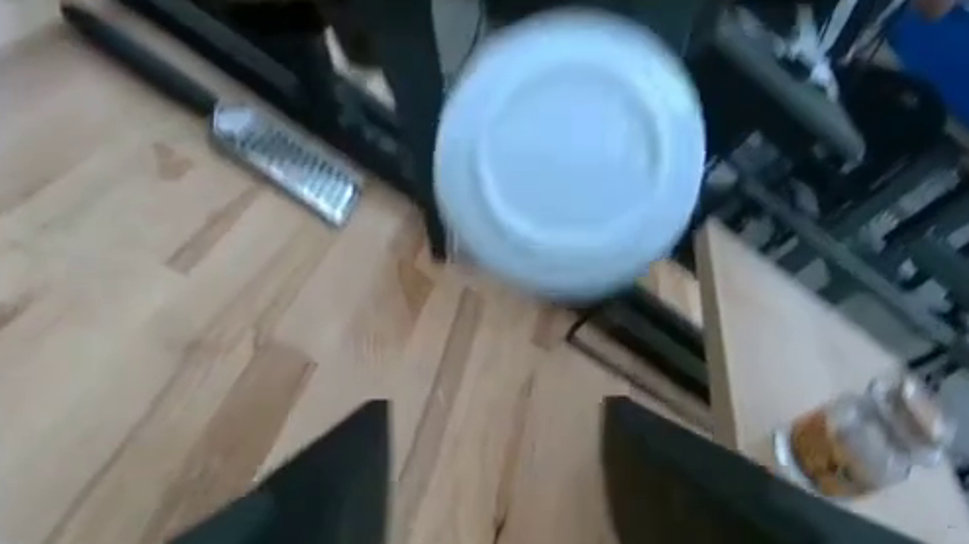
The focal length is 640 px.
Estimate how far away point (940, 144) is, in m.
2.135
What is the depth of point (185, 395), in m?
0.321
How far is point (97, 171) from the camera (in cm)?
37.2
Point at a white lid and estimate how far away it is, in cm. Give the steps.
Pixel: (569, 136)
Opposite edges: (526, 286), (616, 16)
Span in pixels = sqrt((616 - 526)**2 + (286 - 16)**2) = 285 px
Real span ~ 4.8 cm
Distance = focal length * real span / span in pixels = 640 * 4.8 / 285 = 10.8 cm
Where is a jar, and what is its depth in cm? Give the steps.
Pixel: (852, 446)
Opposite edges: (842, 395), (886, 485)
Span in pixels = sqrt((886 - 842)**2 + (485 - 395)**2) = 100 px
Real span ~ 4.0 cm
Distance = focal length * real span / span in pixels = 640 * 4.0 / 100 = 25.6 cm
